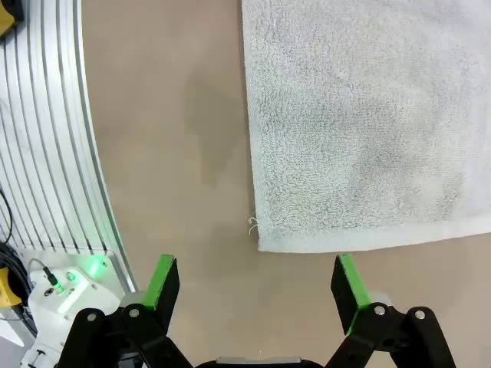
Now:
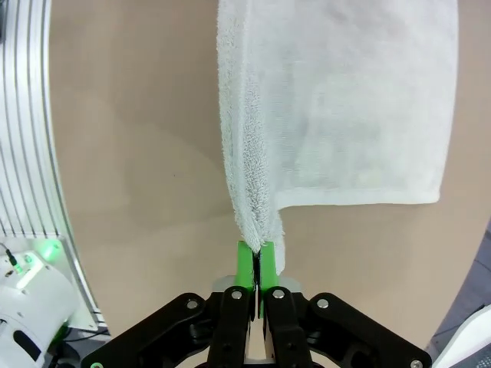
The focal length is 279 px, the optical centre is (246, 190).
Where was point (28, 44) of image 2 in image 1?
[57, 22]
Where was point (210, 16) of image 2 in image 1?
out of view
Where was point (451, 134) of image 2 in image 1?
out of view
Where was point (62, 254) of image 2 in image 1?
[112, 272]
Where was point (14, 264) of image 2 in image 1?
[54, 283]
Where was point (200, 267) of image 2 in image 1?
[308, 309]
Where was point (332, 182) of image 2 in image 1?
[478, 198]
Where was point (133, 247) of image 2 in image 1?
[219, 287]
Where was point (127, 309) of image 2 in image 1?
[202, 351]
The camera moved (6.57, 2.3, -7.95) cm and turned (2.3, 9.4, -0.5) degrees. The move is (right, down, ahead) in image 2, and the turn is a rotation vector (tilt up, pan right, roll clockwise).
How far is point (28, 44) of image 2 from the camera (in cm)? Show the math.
Match in image 1: (57, 22)
Lens distortion: too large to triangulate
Depth by eye: about 29.1 cm
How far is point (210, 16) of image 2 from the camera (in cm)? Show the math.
Match in image 1: out of view, so can't triangulate
Depth by eye: about 20.2 cm
